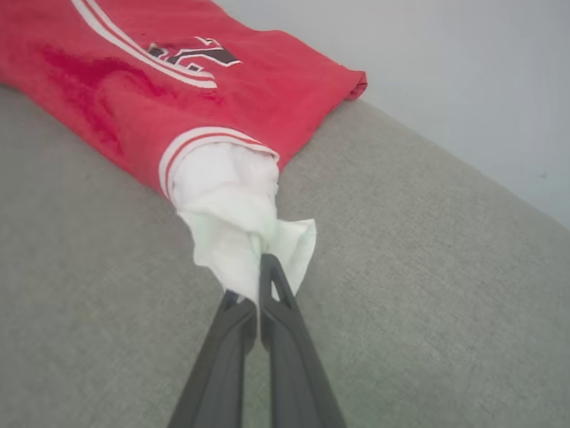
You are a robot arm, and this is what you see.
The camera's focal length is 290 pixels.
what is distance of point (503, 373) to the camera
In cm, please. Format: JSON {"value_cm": 19.8}
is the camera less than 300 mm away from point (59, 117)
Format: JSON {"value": true}
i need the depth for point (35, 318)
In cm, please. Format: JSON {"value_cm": 15.4}
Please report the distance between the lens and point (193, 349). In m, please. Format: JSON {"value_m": 0.162}
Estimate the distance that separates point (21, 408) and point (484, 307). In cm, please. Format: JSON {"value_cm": 29.2}
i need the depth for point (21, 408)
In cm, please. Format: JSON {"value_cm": 13.5}
